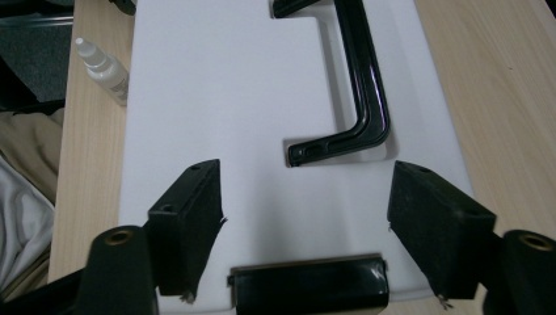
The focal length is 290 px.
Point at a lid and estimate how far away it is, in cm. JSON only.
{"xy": [217, 99], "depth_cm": 15.4}
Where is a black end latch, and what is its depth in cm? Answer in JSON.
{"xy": [306, 286], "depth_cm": 12.3}
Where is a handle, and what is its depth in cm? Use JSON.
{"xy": [357, 99], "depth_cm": 13.7}
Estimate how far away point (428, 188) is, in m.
0.078
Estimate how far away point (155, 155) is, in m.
0.144
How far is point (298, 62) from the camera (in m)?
0.162
